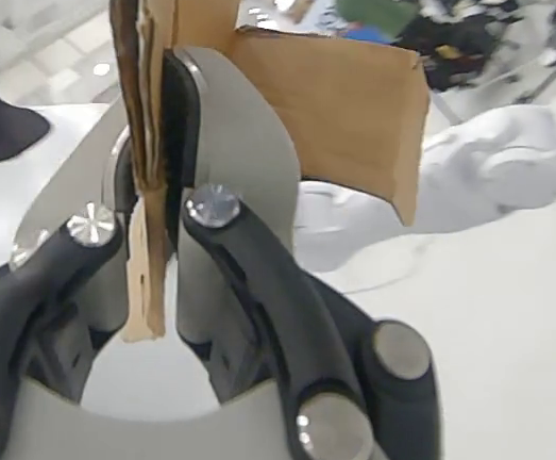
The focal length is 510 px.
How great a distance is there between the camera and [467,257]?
9.358ft

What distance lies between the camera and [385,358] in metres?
0.079

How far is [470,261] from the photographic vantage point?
281.7 centimetres

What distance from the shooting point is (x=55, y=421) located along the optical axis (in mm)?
64

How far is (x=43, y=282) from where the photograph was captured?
0.077 meters

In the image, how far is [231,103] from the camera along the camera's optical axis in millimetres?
102

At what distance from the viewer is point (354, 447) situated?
6.5cm

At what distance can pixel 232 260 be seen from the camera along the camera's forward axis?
84 mm

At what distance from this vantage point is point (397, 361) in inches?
3.12

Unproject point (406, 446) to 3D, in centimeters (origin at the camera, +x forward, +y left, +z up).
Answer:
(7.3, -1.4, -2.4)
